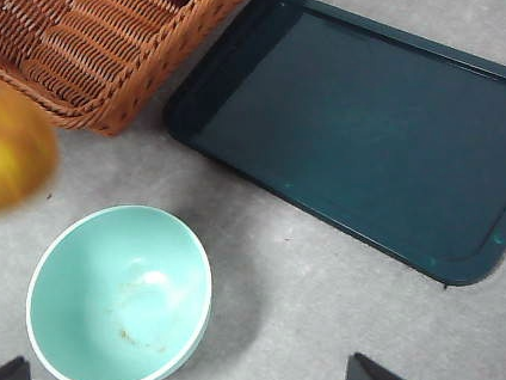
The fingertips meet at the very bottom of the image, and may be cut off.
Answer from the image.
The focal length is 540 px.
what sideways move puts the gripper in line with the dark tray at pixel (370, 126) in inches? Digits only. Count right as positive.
5.2
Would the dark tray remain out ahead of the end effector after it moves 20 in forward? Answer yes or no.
no
